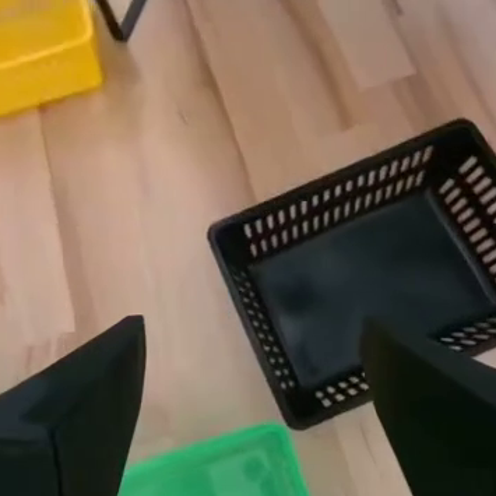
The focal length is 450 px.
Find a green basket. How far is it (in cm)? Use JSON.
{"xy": [239, 467], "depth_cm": 25.4}
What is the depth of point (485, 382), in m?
0.071
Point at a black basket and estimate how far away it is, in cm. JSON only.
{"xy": [410, 243], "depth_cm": 28.0}
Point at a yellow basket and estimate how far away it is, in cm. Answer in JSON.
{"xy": [28, 67], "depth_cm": 30.7}
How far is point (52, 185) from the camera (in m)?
0.331
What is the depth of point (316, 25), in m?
0.340
